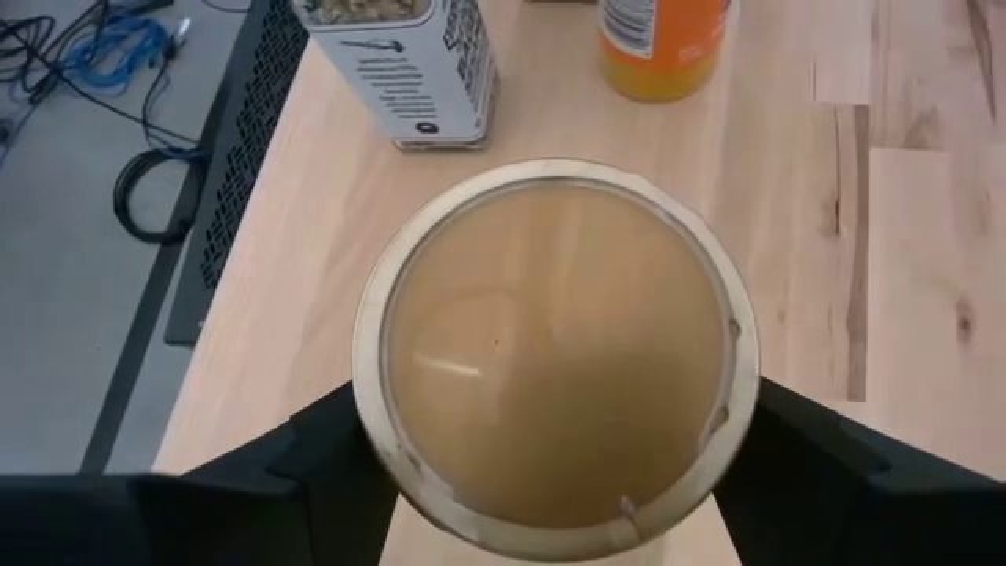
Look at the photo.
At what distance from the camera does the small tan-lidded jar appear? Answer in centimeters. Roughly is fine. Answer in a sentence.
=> The camera is 8 centimetres from the small tan-lidded jar.
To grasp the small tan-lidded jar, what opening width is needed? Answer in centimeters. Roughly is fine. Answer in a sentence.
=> It measures about 6 centimetres.
